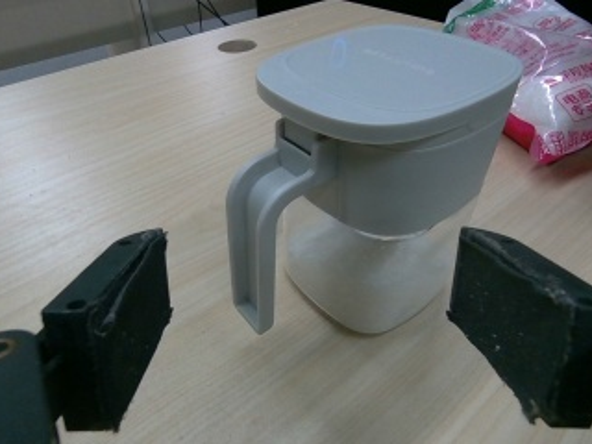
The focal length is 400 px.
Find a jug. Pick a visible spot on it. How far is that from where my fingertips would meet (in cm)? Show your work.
Where the fingertips would meet: pixel (313, 248), depth ≈ 11.4 cm
Jug: pixel (389, 95), depth ≈ 12.4 cm
Forward = object depth - fingertip depth = 12.4 - 11.4 = 1.0 cm
Right of the fingertips ≈ 2.4 cm
Down from the fingertips ≈ -4.7 cm
Distance = √(forward² + right² + down²) = √(1.0² + 2.4² + (-4.7)²) = 5.4 cm
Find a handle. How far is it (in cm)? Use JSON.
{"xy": [280, 174], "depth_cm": 13.9}
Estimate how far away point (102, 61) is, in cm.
48.5
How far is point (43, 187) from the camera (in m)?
0.292
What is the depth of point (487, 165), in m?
0.148
